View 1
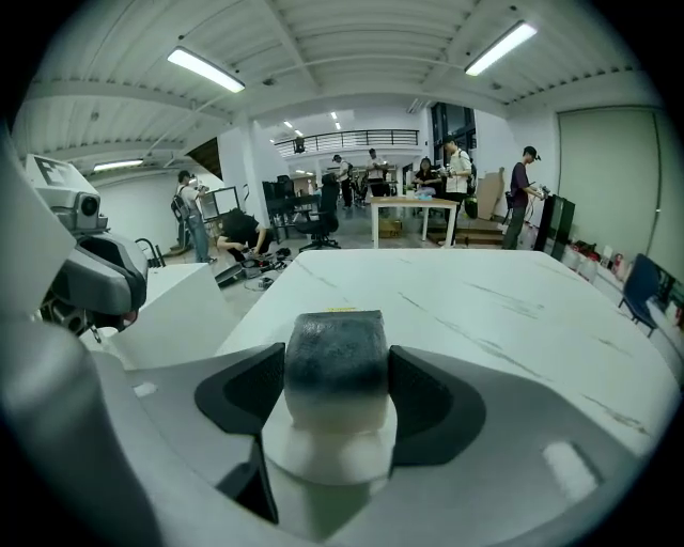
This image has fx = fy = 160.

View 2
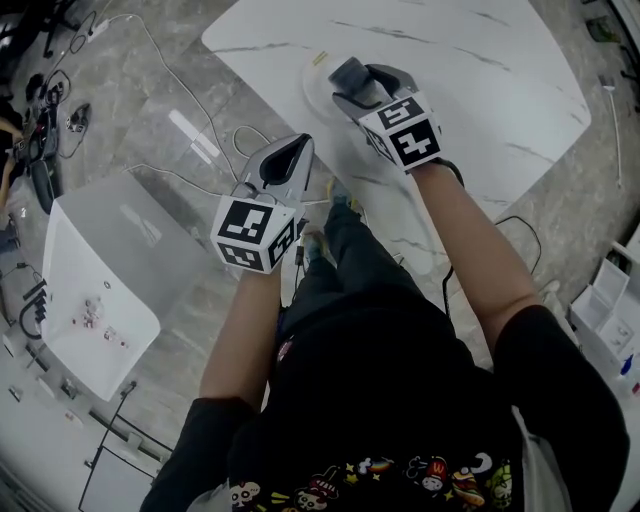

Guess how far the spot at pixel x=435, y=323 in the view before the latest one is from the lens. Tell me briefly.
I'd estimate 0.6 ft.
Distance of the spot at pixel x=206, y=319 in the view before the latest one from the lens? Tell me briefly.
I'd estimate 3.1 ft.
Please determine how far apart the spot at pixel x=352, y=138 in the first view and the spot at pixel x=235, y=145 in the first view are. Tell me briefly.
Approximately 12.7 ft.
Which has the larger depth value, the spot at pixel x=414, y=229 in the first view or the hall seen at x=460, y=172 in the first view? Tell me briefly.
My answer is the spot at pixel x=414, y=229 in the first view.
